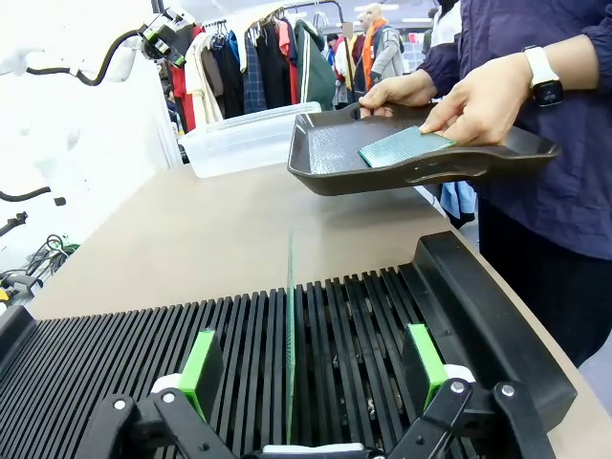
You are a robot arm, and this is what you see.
> Who's farther from the camera here, the spot at pixel (166,137) or the spot at pixel (284,120)?
the spot at pixel (166,137)
> What's the range from the camera to the spot at pixel (339,387)?
approximately 7.7 inches
> Can you see whether the spot at pixel (78,312) or the spot at pixel (398,195) is farther from the camera?
the spot at pixel (398,195)
> Which would the camera see as farther away: the spot at pixel (370,431) or the spot at pixel (107,58)?
the spot at pixel (107,58)
> If you measured straight from the spot at pixel (370,431) to the spot at pixel (339,387) with a ruler, what would you get?
approximately 1.6 inches
